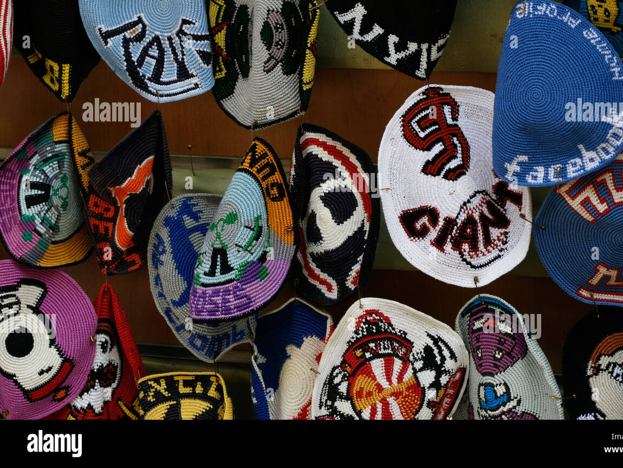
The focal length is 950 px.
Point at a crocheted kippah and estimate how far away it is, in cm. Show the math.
Pixel: (450, 188)
Edges: (420, 88), (479, 284)
Size in the image = √((479 − 420)² + (284 − 88)²) = 205 px
Physical size ≈ 17.1 cm
Distance = focal length × physical size ÷ size in the image = 950 × 17.1 ÷ 205 = 79.2 cm
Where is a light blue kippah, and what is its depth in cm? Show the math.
Pixel: (558, 97)
Edges: (555, 184), (558, 3)
Size in the image = √((558 − 555)² + (184 − 3)²) = 181 px
Physical size ≈ 14.0 cm
Distance = focal length × physical size ÷ size in the image = 950 × 14.0 ÷ 181 = 73.5 cm
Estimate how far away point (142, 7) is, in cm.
81.8
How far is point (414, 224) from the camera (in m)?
0.796
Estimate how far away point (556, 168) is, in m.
0.748
